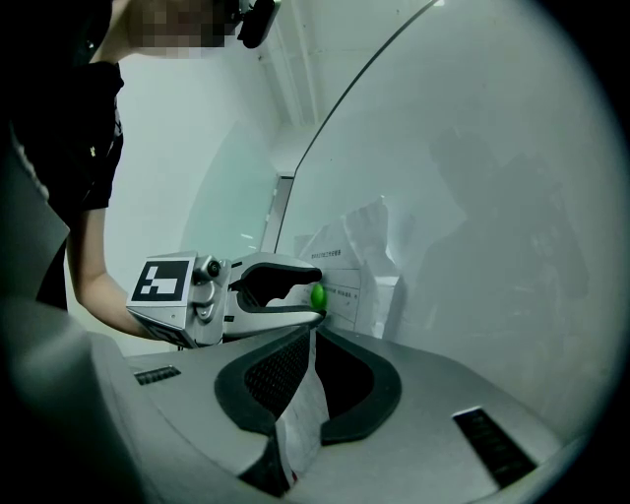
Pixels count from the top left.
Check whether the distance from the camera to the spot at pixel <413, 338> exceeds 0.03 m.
yes
